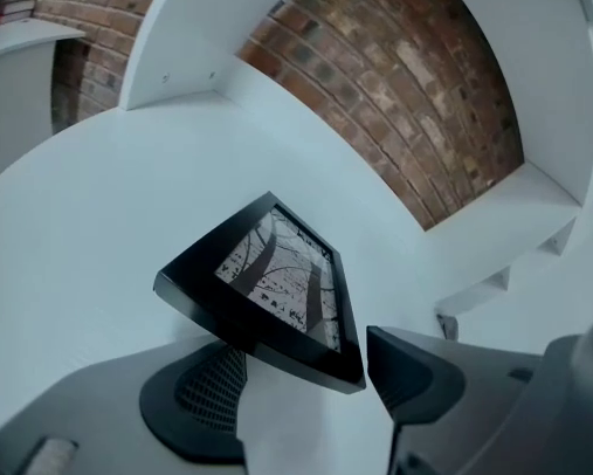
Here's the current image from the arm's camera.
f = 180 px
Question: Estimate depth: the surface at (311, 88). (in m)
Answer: 0.335 m

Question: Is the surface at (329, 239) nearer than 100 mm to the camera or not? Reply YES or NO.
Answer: NO

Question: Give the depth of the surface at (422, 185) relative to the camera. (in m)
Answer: 0.469 m

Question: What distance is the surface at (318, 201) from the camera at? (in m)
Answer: 0.271 m

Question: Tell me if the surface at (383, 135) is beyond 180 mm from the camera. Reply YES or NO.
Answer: YES

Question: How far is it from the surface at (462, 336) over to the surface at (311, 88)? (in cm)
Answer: 90.1 cm

